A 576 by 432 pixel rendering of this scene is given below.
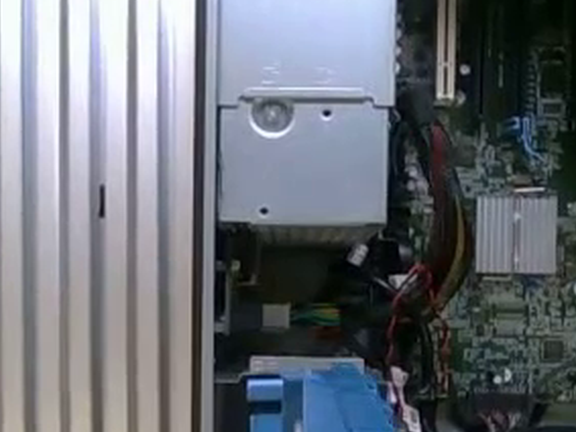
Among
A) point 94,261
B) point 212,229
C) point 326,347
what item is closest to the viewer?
point 212,229

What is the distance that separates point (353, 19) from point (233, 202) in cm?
8.1

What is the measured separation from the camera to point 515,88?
0.46 metres

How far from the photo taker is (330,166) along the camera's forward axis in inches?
12.03

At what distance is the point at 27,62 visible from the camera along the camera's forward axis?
1.575ft

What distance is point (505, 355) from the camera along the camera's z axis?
440 mm

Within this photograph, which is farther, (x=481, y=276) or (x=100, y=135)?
(x=100, y=135)

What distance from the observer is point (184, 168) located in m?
0.47

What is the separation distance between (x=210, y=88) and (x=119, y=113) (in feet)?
0.62

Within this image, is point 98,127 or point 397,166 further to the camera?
point 98,127

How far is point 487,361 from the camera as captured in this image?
0.44 meters

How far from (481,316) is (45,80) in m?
0.28

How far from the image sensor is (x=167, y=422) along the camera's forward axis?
0.46 metres

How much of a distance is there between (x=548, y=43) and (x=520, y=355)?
17.1cm

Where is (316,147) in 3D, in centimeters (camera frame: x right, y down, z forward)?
(1.0, -2.5, 30.6)

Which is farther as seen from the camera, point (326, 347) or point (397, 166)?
point (397, 166)

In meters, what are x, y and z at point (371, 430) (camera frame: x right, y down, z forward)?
(0.016, 0.042, 0.153)

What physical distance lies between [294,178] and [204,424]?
0.10m

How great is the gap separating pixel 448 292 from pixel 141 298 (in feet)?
0.59

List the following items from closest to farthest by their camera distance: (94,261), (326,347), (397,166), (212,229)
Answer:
(212,229) < (326,347) < (397,166) < (94,261)

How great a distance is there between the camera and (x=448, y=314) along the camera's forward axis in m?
0.44

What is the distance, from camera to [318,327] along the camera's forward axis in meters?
0.39

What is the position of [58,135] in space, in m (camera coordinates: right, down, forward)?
(-0.133, -0.046, 0.476)
